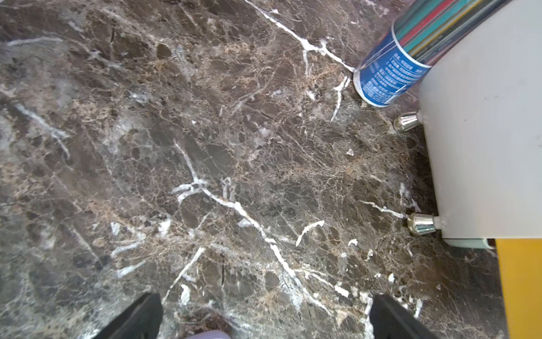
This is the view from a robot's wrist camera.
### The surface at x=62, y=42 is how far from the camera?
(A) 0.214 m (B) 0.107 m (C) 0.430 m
(A)

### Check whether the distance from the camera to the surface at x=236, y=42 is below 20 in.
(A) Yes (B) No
(A)

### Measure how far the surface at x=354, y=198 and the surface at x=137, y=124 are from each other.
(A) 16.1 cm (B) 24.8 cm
(B)

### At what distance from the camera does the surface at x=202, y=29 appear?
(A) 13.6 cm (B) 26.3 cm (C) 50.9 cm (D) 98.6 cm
(B)

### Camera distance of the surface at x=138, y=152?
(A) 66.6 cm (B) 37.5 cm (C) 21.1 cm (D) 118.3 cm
(C)

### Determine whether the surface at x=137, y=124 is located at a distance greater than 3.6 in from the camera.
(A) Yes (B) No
(A)

